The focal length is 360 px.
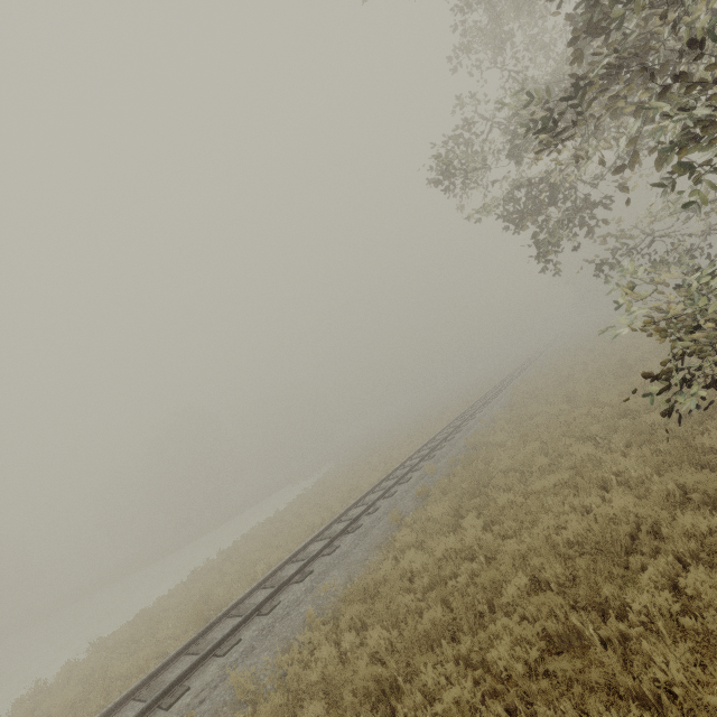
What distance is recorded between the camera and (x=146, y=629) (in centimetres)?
1366

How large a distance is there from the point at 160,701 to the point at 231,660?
1.39m

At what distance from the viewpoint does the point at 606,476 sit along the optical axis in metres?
7.87

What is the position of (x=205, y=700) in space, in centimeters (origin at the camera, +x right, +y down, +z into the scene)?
(-291, 651, 682)

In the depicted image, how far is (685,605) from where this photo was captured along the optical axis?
4219mm

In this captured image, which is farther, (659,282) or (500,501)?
(500,501)

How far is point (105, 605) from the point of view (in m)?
31.6

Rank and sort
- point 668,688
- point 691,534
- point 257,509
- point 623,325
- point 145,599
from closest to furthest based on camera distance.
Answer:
1. point 668,688
2. point 691,534
3. point 145,599
4. point 623,325
5. point 257,509

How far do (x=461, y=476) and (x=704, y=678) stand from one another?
8.83 m

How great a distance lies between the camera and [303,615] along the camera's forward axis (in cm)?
823

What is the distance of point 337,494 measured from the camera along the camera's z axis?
22.1 metres

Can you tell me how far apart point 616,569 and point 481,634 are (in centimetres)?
228

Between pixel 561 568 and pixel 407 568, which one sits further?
pixel 407 568

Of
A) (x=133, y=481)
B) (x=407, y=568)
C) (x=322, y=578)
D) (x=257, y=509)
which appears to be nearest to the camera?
(x=407, y=568)

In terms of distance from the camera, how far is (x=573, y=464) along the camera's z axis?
9.47m

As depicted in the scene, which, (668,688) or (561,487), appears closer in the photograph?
(668,688)

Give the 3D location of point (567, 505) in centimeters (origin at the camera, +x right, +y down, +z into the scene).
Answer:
(428, 302, 734)

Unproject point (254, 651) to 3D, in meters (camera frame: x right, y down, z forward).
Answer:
(-2.23, 6.30, 7.71)

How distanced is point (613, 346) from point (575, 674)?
899 inches
